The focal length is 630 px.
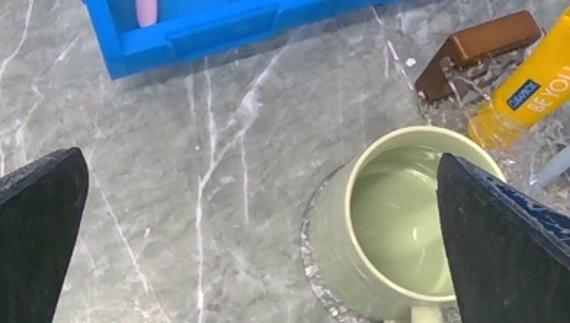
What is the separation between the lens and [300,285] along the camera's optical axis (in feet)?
1.309

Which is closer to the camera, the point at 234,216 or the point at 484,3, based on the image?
the point at 234,216

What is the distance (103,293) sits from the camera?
38.6 centimetres

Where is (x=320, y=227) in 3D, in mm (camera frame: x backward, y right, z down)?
(-373, 21, 38)

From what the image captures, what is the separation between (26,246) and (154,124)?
30.5cm

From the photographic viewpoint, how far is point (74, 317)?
0.381 m

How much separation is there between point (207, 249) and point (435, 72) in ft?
0.606

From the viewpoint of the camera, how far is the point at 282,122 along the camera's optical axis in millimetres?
428

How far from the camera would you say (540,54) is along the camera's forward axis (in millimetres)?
319

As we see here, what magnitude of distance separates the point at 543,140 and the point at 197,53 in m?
0.222

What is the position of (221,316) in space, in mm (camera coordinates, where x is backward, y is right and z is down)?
(-389, -38, 92)

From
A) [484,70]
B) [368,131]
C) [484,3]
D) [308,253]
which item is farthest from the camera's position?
[484,3]

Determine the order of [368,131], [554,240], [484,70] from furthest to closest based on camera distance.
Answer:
1. [368,131]
2. [484,70]
3. [554,240]

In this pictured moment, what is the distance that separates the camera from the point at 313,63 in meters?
0.443

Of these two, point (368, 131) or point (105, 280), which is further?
point (368, 131)

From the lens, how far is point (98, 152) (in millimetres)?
410

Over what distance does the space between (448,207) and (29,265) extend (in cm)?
8.7

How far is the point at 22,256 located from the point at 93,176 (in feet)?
0.976

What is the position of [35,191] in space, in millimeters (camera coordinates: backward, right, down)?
(-121, -48, 6)

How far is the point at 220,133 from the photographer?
1.381 ft

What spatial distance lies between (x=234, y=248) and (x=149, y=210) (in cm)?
5.9

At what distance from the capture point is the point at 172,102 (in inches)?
16.68

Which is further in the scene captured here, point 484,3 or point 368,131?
point 484,3
